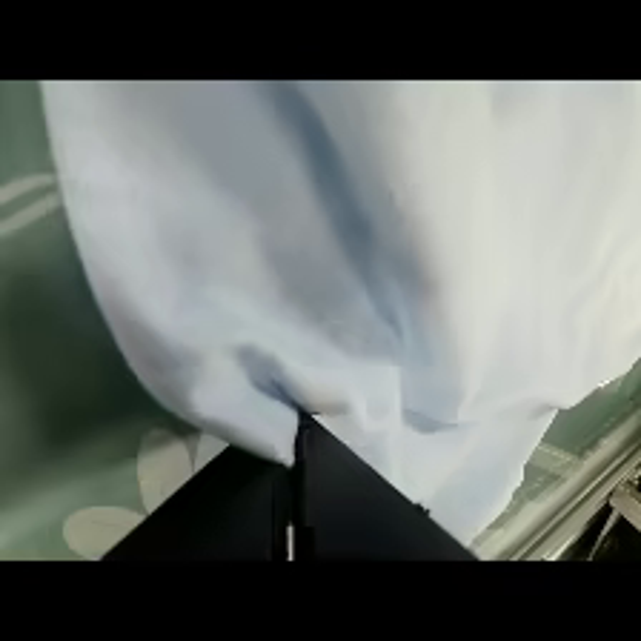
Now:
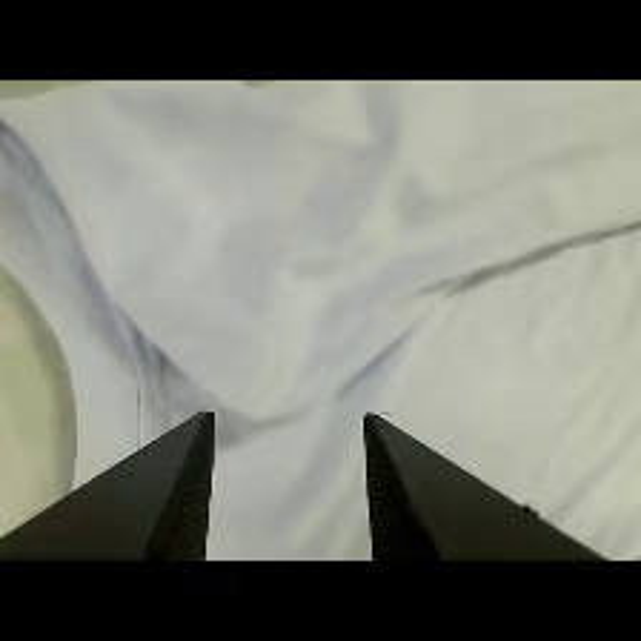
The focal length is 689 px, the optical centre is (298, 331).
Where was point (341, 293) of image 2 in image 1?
out of view
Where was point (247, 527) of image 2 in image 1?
[231, 218]
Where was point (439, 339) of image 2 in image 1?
out of view
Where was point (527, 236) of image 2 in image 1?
out of view
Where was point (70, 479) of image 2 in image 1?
out of view
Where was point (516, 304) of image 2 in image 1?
out of view
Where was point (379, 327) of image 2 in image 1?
out of view
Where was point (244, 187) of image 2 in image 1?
out of view
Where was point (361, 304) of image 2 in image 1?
out of view
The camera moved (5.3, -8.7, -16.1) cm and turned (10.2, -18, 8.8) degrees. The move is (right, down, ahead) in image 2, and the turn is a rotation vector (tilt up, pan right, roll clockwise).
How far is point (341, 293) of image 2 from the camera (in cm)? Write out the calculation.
Match in image 1: out of view, so can't triangulate
Estimated depth ≈ 29.7 cm
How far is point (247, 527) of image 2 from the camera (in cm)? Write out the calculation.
Match in image 1: (231, 218)
Lens distortion: small
With the camera's turn undone = (231, 218) rotated by (-10.2, 18, -8.8) degrees = (442, 336)
Disparity in x = 442 − 247 = 195 px
Pixels from centre = 442 − 298 = 144 px
Depth = (focal length × move right − pixels from centre × move ahead) ÷ disparity = (689 × 5.3 − 144 × (-16.1)) ÷ 195 = (3651.7 − (-2318.4)) ÷ 195 = 5970.1 ÷ 195 = 30.6 cm
